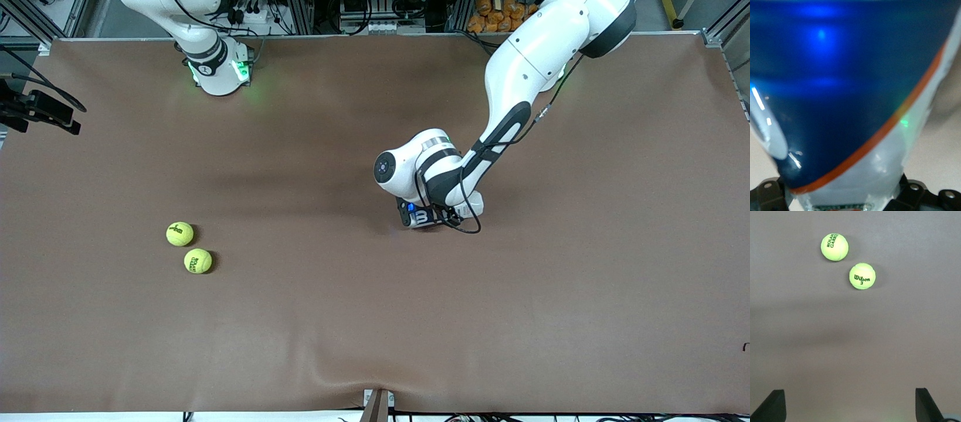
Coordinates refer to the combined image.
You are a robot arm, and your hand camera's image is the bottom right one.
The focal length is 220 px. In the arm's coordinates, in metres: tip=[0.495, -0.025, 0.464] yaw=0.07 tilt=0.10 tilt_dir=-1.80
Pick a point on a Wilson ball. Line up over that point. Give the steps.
Wilson ball: at (862, 276)
Where the gripper would land: (864, 298)
Offset right in the picture ≈ -0.003 m
Offset up in the picture ≈ 0.062 m
Picture right, in the arm's axes = (cos(yaw), sin(yaw)) = (cos(0.07), sin(0.07)) = (0.998, 0.070)
Picture up, in the arm's axes = (-sin(yaw), cos(yaw)) = (-0.070, 0.998)
Move = offset right · picture right + offset up · picture up = -0.003 · (0.998, 0.070) + 0.062 · (-0.070, 0.998) = (-0.007, 0.062) m
Target = tip + move = (0.495, -0.025) + (-0.007, 0.062) = (0.488, 0.037) m
Length of the move = √((-0.007)² + 0.062²) = 0.062 m
Lined up to begin with (within 0.02 m)? 0.062 ≥ 0.02, so no
